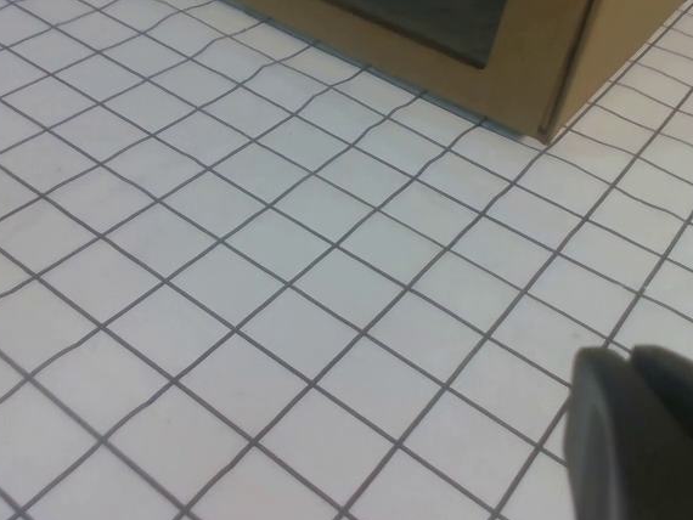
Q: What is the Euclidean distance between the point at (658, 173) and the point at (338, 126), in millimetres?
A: 205
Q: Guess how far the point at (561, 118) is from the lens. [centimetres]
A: 46.6
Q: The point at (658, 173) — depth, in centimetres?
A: 47.0
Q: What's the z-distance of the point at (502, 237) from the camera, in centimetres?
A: 41.5
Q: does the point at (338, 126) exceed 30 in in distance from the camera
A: no
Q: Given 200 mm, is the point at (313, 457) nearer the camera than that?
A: no
